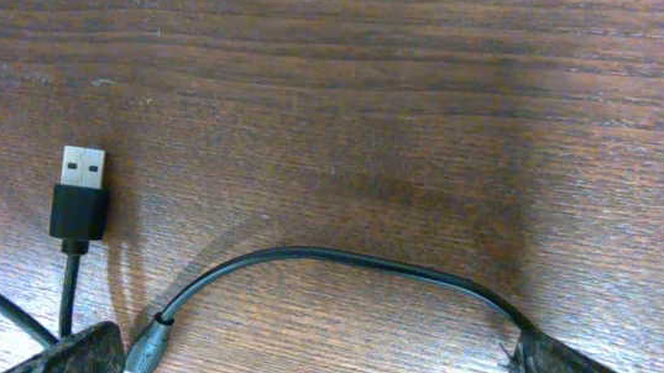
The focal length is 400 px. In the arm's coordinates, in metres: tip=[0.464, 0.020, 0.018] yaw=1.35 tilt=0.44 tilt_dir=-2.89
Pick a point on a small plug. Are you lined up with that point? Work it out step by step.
Small plug: pixel (147, 350)
Where the gripper would land: (338, 315)
Gap right in the picture ≈ -0.061 m
Gap up in the picture ≈ -0.015 m
Picture right, in the arm's axes = (cos(yaw), sin(yaw)) = (cos(1.35), sin(1.35)) = (0.219, 0.976)
Picture up, in the arm's axes = (-sin(yaw), cos(yaw)) = (-0.976, 0.219)
Move = gap right * picture right + gap up * picture up = -0.061 * (0.219, 0.976) + (-0.015) * (-0.976, 0.219) = (0.001, -0.063) m
Target = tip + move = (0.464, 0.020) + (0.001, -0.063) = (0.465, -0.043) m
Length of the move = sqrt(0.001^2 + (-0.063)^2) = 0.063 m
Lined up (within 0.02 m)? 0.063 >= 0.02, so no
